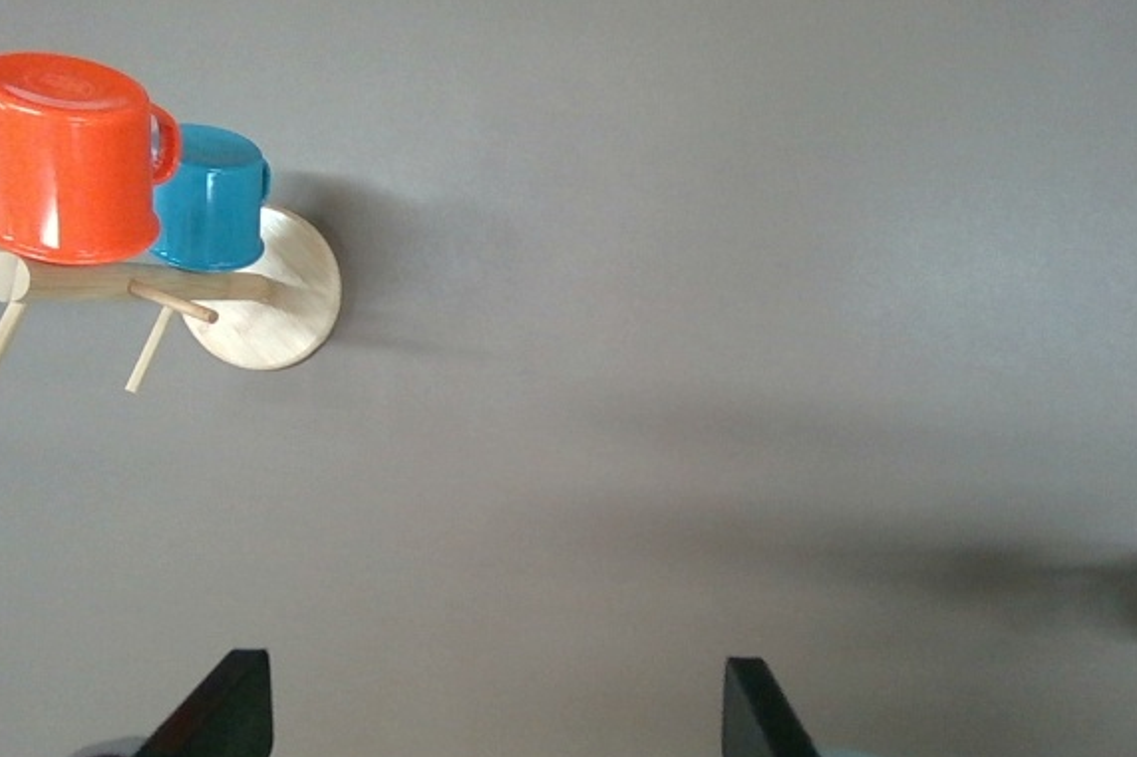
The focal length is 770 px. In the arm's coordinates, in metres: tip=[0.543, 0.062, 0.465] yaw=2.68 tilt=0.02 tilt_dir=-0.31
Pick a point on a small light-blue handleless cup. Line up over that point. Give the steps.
Small light-blue handleless cup: at (207, 203)
Going straight down, the gripper lands at: (547, 433)
Error right in the picture ≈ -0.197 m
Error up in the picture ≈ 0.162 m
Picture right, in the arm's axes = (cos(yaw), sin(yaw)) = (cos(2.68), sin(2.68)) = (-0.895, 0.445)
Picture up, in the arm's axes = (-sin(yaw), cos(yaw)) = (-0.445, -0.895)
Move = error right * picture right + error up * picture up = -0.197 * (-0.895, 0.445) + 0.162 * (-0.445, -0.895) = (0.104, -0.233) m
Target = tip + move = (0.543, 0.062) + (0.104, -0.233) = (0.647, -0.171) m
Distance to move = sqrt(0.104^2 + (-0.233)^2) = 0.255 m
Already lined up (within 0.02 m)? 0.255 >= 0.02, so no
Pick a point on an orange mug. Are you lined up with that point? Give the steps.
Orange mug: at (70, 167)
Going straight down, the gripper lands at: (547, 433)
Error right in the picture ≈ -0.192 m
Error up in the picture ≈ 0.153 m
Picture right, in the arm's axes = (cos(yaw), sin(yaw)) = (cos(2.68), sin(2.68)) = (-0.895, 0.445)
Picture up, in the arm's axes = (-sin(yaw), cos(yaw)) = (-0.445, -0.895)
Move = error right * picture right + error up * picture up = -0.192 * (-0.895, 0.445) + 0.153 * (-0.445, -0.895) = (0.104, -0.222) m
Target = tip + move = (0.543, 0.062) + (0.104, -0.222) = (0.647, -0.160) m
Distance to move = sqrt(0.104^2 + (-0.222)^2) = 0.245 m
Lined up (within 0.02 m)? 0.245 >= 0.02, so no
